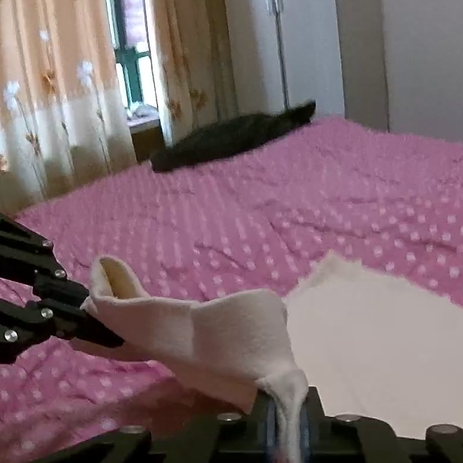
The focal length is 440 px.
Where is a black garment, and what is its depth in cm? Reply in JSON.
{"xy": [241, 135], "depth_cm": 131.0}
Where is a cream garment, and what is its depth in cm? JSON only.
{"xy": [386, 349], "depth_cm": 35.4}
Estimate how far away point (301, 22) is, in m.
1.83
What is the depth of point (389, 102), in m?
2.21
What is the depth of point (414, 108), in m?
2.14
